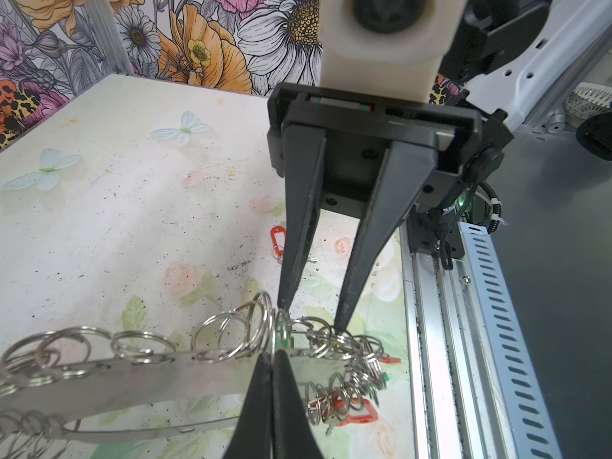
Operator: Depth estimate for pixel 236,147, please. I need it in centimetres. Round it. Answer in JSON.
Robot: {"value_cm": 48}
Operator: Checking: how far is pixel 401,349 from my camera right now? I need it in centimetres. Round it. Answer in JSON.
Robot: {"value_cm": 31}
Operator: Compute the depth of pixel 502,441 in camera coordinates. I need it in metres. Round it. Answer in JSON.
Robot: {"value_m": 0.28}
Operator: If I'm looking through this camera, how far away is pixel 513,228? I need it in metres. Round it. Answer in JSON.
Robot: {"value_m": 0.44}
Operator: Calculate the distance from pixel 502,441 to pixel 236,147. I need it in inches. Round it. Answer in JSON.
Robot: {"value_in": 20}
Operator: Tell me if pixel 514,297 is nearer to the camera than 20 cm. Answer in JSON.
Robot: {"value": false}
